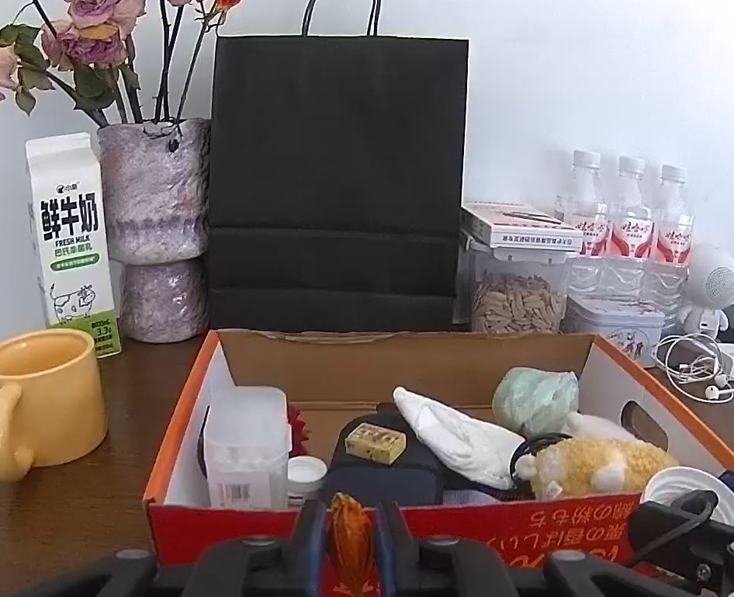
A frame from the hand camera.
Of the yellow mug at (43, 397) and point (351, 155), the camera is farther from point (351, 155).
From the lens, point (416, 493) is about 31 centimeters away.
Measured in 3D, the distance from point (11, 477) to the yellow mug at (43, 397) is 6 centimeters.
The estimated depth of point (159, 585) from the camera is 8 centimeters.
